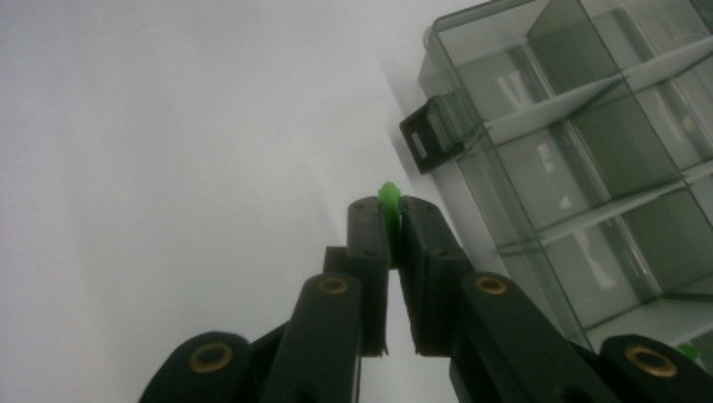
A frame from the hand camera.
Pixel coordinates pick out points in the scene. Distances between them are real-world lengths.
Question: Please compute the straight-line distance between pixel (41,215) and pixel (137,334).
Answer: 0.074 m

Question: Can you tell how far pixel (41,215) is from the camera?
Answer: About 0.171 m from the camera.

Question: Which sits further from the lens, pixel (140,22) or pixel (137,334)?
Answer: It would be pixel (140,22).

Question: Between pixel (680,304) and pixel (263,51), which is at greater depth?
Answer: That would be pixel (263,51).

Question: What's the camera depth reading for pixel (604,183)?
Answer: Close to 0.176 m.

